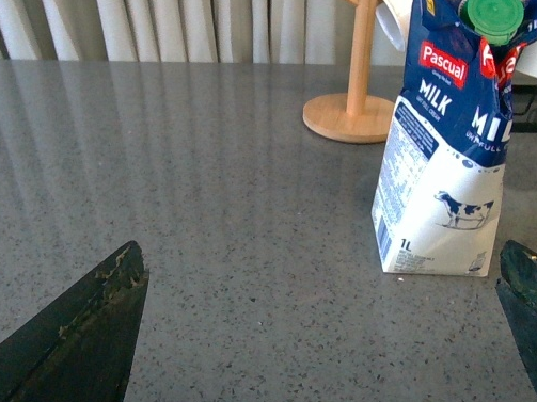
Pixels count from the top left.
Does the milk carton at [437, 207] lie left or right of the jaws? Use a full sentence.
To reach the milk carton at [437, 207], the hand has to go right.
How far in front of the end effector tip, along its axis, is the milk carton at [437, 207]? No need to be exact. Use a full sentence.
Projected onto the approach axis, the distance from the fingertips to the milk carton at [437, 207] comes to 13 cm.
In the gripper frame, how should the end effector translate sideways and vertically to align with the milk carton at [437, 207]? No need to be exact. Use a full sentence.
Aligning the claw with the milk carton at [437, 207] in the gripper's frame takes 9 cm to the right and 8 cm down.
